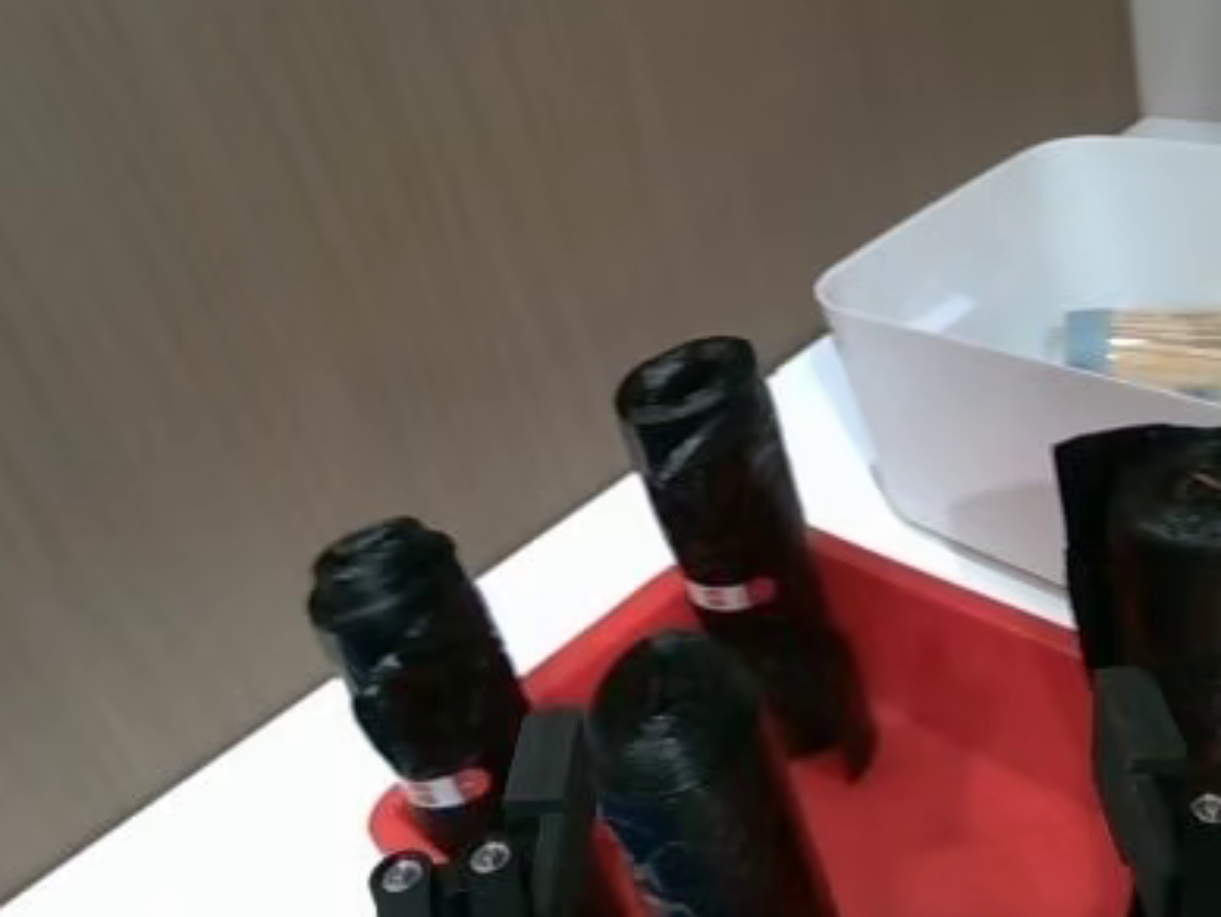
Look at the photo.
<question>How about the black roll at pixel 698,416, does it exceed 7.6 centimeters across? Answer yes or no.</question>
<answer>No.</answer>
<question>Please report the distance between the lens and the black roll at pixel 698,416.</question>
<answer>The camera is 363 millimeters from the black roll at pixel 698,416.</answer>
